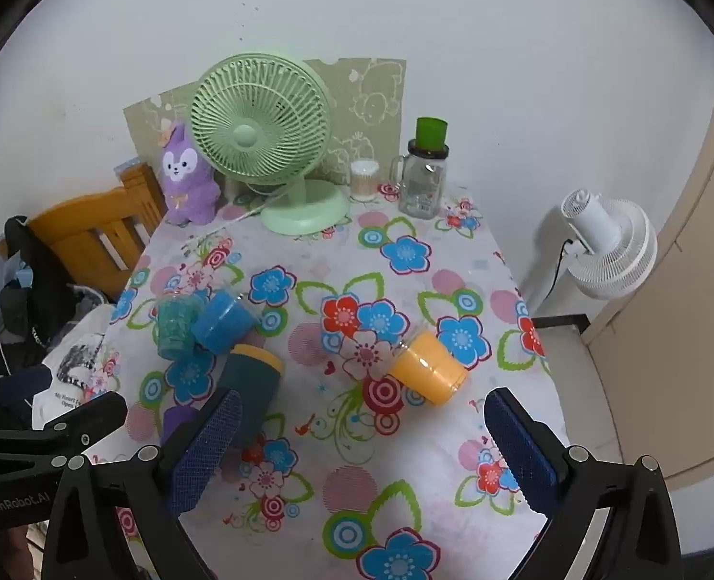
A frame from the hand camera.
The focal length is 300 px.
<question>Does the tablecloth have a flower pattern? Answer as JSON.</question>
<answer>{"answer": "yes"}</answer>
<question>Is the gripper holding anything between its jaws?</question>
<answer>No, nothing is gripped between its jaws.</answer>
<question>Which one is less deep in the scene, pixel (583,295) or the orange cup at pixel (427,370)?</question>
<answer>orange cup at pixel (427,370)</answer>
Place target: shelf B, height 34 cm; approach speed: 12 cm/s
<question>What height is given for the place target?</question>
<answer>34 cm</answer>
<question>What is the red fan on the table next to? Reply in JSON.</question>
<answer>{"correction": "The fan on the table is light green, not red", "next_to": "a purple plush toy"}</answer>
